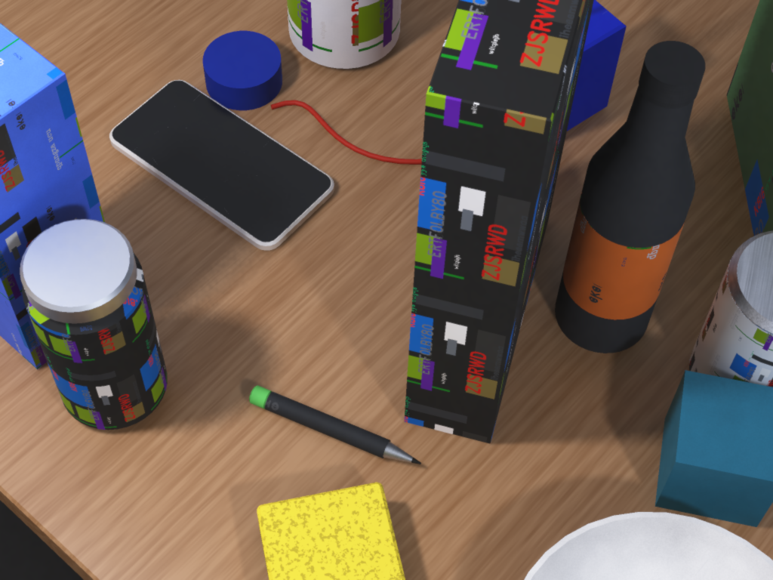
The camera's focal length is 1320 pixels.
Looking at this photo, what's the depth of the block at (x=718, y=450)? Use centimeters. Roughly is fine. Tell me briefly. In camera coordinates, the block at (x=718, y=450) has a depth of 72 cm.
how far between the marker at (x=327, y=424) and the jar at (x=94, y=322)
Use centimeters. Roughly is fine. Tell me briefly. Taking depth into account, the marker at (x=327, y=424) and the jar at (x=94, y=322) are 16 cm apart.
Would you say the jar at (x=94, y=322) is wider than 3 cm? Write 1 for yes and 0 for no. 1
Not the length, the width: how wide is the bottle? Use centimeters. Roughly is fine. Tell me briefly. A gripper closing on the bottle needs an opening of about 6 cm.
